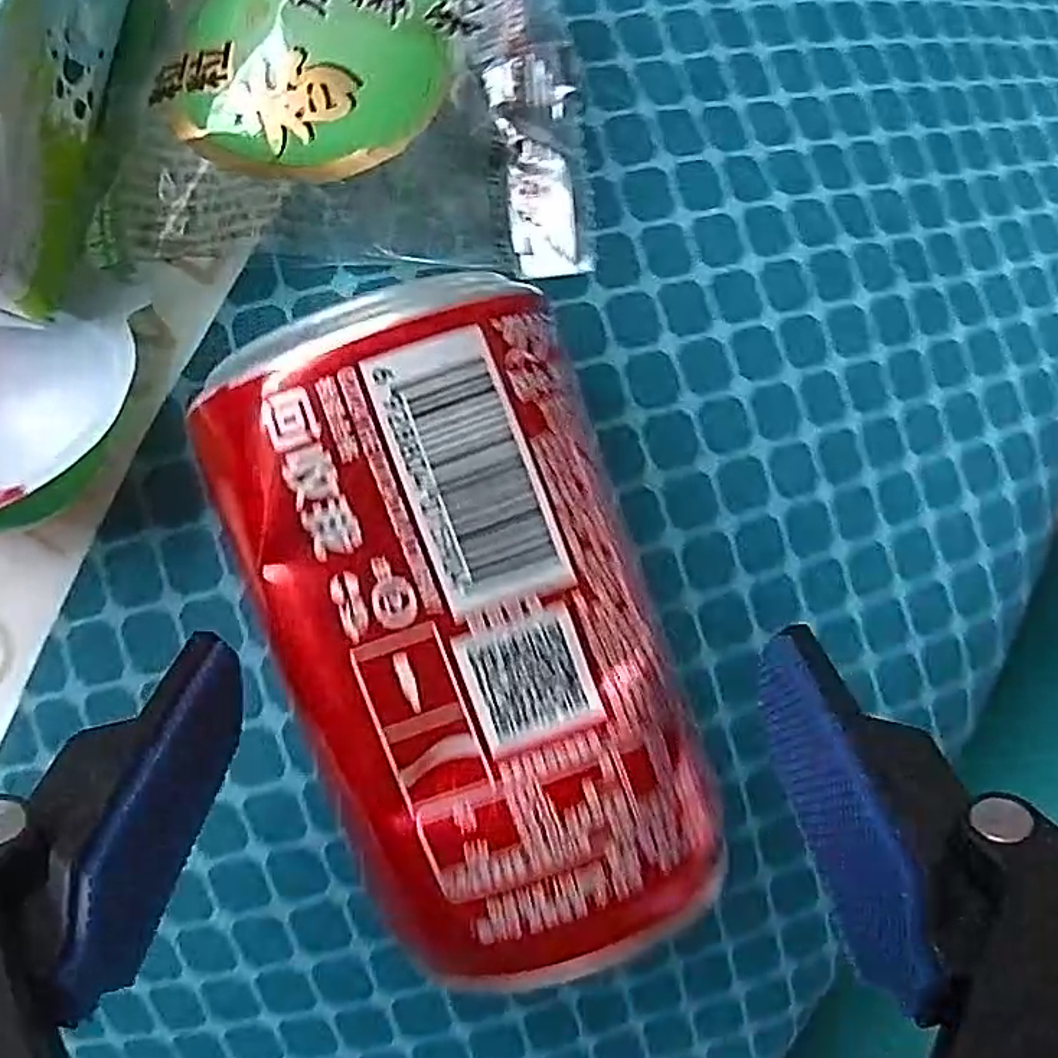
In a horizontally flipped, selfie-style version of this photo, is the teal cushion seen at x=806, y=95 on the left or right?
left
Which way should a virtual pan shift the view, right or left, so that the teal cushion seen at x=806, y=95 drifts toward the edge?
left
